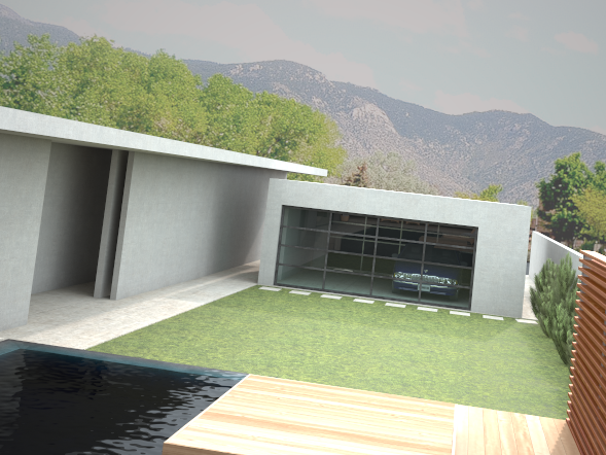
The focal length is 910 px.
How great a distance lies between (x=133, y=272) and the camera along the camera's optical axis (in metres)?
19.4

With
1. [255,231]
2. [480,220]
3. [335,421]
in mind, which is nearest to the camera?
[335,421]

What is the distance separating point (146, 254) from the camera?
20.0 metres

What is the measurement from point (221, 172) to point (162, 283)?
475cm

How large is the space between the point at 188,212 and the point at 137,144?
821 cm

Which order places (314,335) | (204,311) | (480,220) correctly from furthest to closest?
(480,220), (204,311), (314,335)

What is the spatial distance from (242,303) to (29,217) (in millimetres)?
6823

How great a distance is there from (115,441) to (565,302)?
41.8 ft

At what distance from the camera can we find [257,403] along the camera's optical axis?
7991mm

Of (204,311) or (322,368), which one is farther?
(204,311)

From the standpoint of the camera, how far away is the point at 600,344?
7.77 m

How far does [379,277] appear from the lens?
23807 mm

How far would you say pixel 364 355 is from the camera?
51.0 ft

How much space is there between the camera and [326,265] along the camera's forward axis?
24.1m

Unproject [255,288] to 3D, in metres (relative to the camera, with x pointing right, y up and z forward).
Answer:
(-1.18, -1.51, 23.34)

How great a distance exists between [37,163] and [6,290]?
6.55ft

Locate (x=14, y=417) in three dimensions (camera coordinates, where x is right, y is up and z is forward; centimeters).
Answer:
(-233, -151, 774)

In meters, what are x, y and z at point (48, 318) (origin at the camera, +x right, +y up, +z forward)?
(-4.25, -1.49, 15.73)

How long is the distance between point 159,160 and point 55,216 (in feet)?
8.53

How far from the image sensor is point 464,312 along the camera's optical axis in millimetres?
23103

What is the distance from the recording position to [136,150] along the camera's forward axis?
57.0ft

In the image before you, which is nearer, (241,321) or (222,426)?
(222,426)

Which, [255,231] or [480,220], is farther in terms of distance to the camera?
[255,231]
